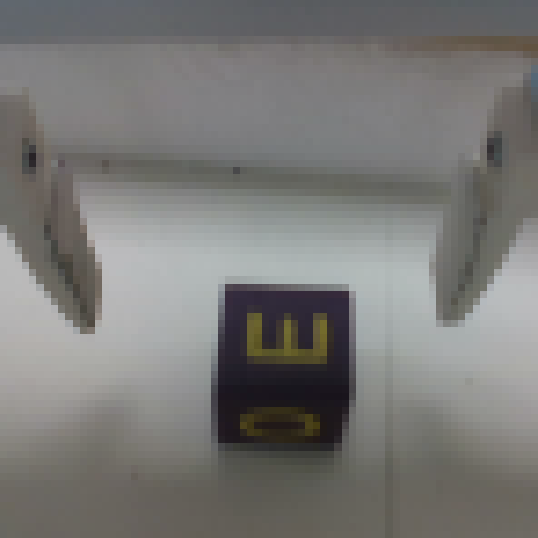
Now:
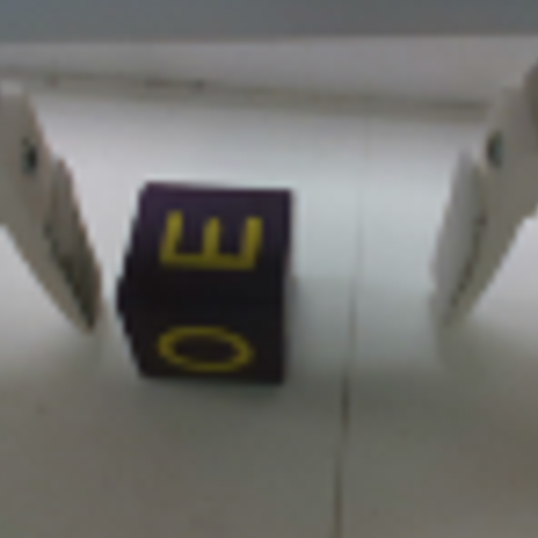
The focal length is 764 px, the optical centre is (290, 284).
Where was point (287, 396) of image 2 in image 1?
[342, 457]
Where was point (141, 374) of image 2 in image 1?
[220, 443]
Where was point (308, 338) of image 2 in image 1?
[355, 405]
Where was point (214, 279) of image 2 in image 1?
[293, 371]
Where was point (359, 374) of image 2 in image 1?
[400, 436]
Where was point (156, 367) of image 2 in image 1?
[235, 438]
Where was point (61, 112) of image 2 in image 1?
[117, 198]
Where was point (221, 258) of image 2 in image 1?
[297, 351]
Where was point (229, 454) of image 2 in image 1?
[298, 510]
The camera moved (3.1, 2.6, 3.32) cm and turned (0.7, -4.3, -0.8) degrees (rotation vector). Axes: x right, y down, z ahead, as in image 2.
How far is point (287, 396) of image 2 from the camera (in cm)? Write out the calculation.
Same point in image 1: (342, 457)
Lens distortion: small
With the camera's turn undone = (342, 457) rotated by (-0.7, 4.3, 0.8) degrees = (398, 469)
Shift in x = 398 − 287 = 111 px
Pixels from centre = 398 − 290 = 108 px
Depth = (focal length × move right − pixels from centre × move ahead) / shift = (764 × 3.1 − 108 × 3.32) / 111 = (2368.4 − 358.56) / 111 = 2009.84 / 111 = 18.1 cm
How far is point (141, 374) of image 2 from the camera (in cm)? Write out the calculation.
Same point in image 1: (220, 443)
Lens distortion: small
With the camera's turn undone = (220, 443) rotated by (-0.7, 4.3, 0.8) degrees = (275, 451)
Shift in x = 275 − 141 = 134 px
Pixels from centre = 275 − 290 = -15 px
Depth = (focal length × move right − pixels from centre × move ahead) / shift = (764 × 3.1 − (-15) × 3.32) / 134 = (2368.4 − (-49.8)) / 134 = 2418.2 / 134 = 18.0 cm
